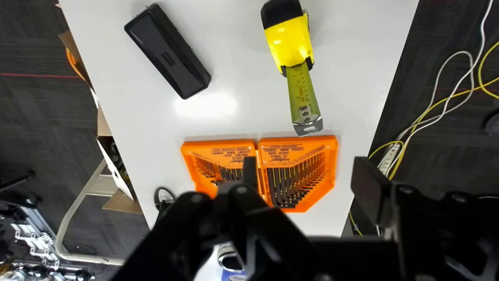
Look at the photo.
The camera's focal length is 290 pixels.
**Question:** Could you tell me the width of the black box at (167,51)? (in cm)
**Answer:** 5.2 centimeters.

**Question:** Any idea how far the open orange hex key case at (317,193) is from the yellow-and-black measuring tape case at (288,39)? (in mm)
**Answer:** 325 millimeters.

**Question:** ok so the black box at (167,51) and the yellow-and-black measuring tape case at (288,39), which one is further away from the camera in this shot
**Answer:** The black box.

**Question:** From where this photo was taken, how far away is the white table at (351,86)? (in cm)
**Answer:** 41.5 centimeters.

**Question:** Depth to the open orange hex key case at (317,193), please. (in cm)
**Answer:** 53.9 centimeters.

